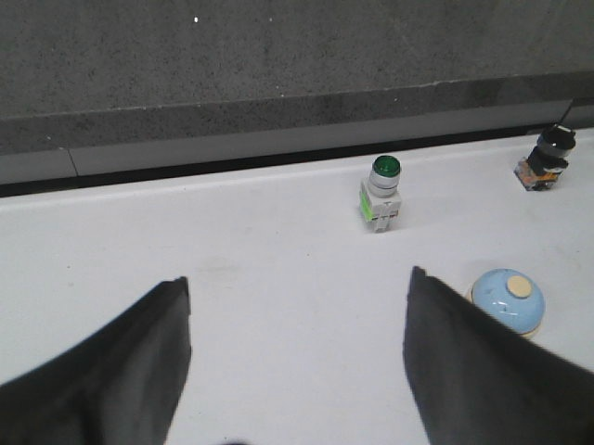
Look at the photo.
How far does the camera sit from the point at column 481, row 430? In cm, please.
The depth is 8.1 centimetres.

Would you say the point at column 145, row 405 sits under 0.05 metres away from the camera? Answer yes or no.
no

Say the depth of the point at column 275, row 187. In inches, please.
Close to 19.5 inches.

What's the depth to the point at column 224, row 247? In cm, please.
About 43.7 centimetres.

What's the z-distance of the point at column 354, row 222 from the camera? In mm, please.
It's about 468 millimetres away.

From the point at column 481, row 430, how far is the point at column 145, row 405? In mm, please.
62 millimetres

